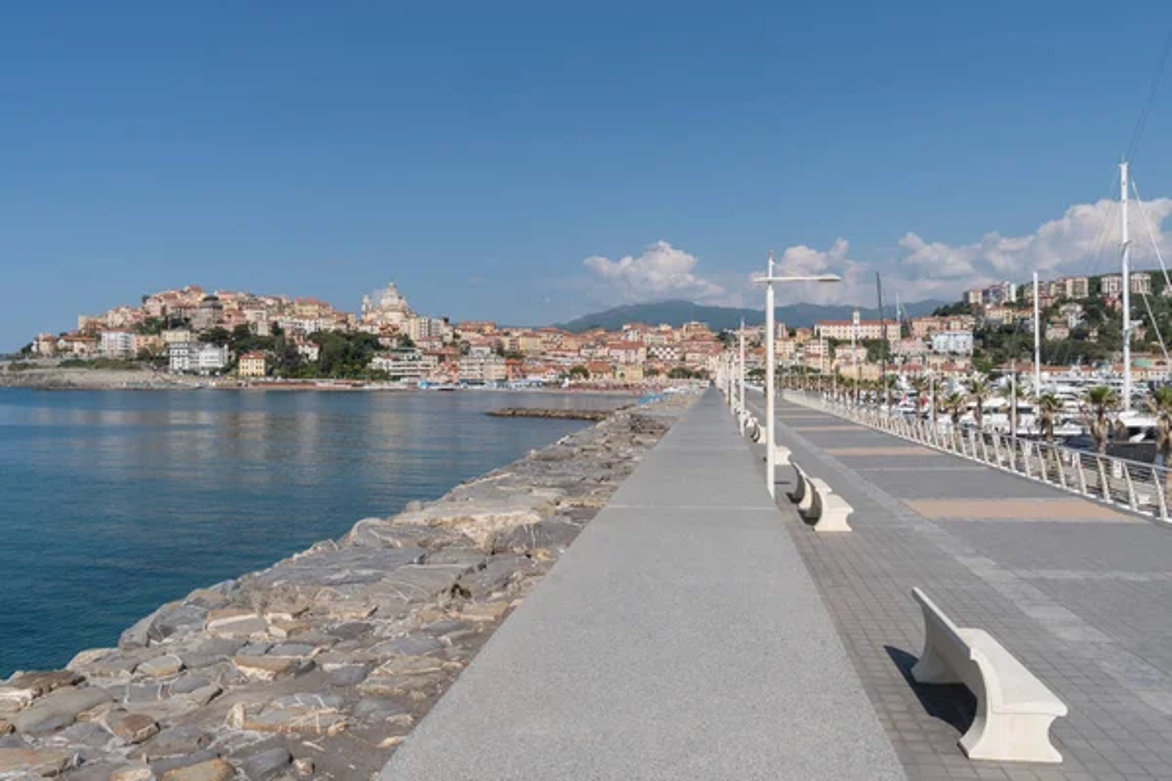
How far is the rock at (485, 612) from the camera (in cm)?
644.1
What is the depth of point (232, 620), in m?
6.83
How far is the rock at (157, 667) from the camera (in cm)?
565.0
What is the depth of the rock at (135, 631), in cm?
729.3
